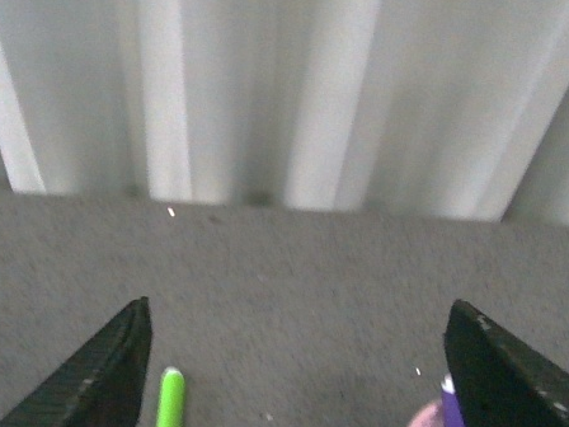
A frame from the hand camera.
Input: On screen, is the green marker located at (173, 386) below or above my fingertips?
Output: Below.
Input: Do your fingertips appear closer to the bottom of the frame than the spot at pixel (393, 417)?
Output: No.
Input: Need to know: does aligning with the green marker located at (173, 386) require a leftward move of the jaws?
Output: Yes.
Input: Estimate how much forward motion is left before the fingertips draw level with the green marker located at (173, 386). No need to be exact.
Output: 17 centimeters.
